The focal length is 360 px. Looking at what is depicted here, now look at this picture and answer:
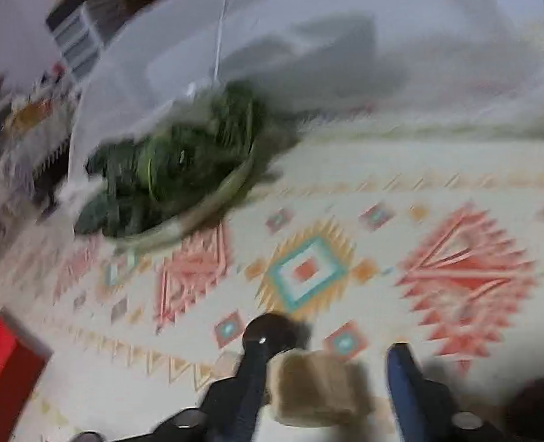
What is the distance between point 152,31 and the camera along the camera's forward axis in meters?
0.447

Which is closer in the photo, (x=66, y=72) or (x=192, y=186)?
(x=192, y=186)

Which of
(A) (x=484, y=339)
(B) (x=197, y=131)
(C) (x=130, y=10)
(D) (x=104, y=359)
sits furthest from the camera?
(C) (x=130, y=10)

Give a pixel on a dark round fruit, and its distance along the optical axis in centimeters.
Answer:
(272, 329), 16.0 centimeters

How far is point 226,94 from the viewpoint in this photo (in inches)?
11.55

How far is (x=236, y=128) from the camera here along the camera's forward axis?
29.3 cm

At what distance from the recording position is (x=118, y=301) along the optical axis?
0.267 meters

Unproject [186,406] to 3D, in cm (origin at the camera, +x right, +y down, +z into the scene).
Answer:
(-4.9, 9.7, 17.1)

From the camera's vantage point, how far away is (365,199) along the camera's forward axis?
9.24 inches

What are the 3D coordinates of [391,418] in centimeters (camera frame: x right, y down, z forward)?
(4.8, 8.2, 12.5)

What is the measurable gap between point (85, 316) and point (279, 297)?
18.7 centimetres

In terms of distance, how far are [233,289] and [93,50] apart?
152.0cm

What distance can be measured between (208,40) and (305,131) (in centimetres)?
23.6

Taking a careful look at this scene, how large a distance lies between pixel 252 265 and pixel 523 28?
1.567 feet

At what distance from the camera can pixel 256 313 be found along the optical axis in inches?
7.87

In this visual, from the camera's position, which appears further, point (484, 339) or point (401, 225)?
point (401, 225)

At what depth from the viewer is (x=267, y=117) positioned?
0.304 m

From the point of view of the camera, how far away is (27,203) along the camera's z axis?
2.555 feet
